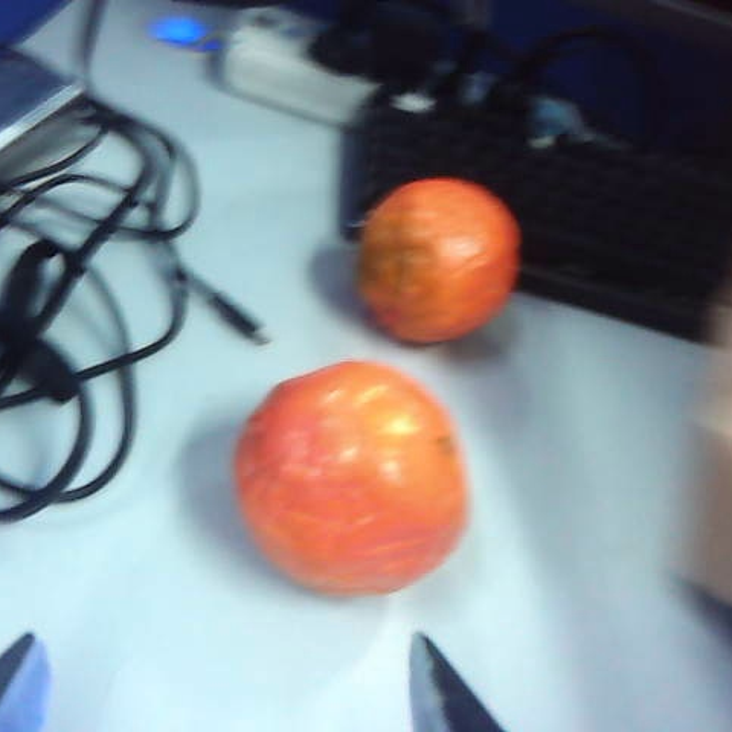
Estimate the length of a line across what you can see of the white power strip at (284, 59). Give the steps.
Real span: about 10.7 cm
Opposite edges: (223, 38), (373, 89)
Span in the image = sqrt((373 - 223)^2 + (89 - 38)^2) = 158 px
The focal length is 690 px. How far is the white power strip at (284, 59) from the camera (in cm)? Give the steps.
Distance = focal length * real span / span in the image = 690 * 10.7 / 158 = 46.7 cm
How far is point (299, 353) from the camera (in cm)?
32.2
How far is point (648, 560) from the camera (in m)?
0.290
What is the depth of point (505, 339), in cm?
36.8
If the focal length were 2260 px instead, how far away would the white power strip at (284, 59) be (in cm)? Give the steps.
Distance = focal length * real span / span in the image = 2260 * 10.7 / 158 = 153.1 cm
